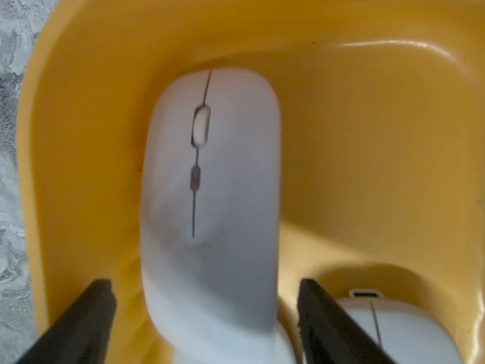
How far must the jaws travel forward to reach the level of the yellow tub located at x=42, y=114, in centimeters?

Around 1.0 cm.

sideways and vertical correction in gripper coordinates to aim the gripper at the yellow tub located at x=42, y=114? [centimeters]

4.7 cm to the left and 6.0 cm up.

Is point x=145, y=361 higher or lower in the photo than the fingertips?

Lower.

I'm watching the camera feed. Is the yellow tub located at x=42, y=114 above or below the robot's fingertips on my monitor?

Above.

